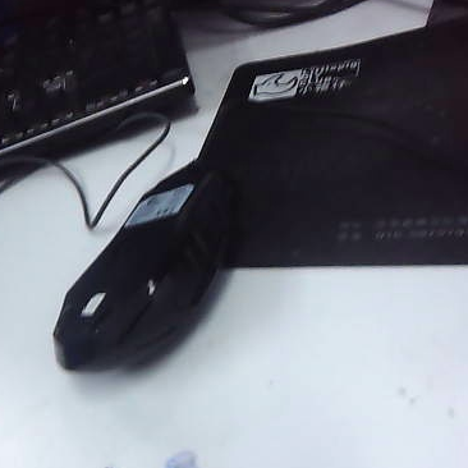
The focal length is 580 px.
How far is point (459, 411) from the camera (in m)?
0.208
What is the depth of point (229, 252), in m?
0.300
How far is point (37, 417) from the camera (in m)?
0.262
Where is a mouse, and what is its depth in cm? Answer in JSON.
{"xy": [138, 297], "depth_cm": 23.1}
